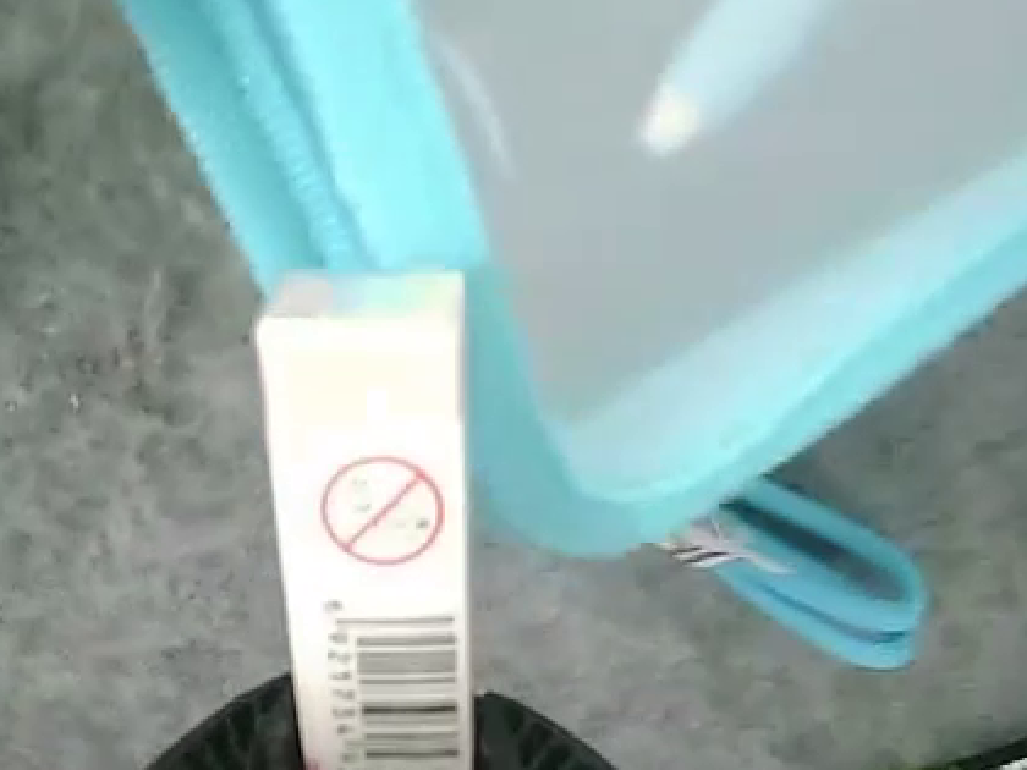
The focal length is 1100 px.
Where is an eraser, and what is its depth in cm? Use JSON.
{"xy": [368, 446], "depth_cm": 10.0}
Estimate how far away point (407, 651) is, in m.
0.112
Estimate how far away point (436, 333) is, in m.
0.095
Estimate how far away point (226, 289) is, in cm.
20.1
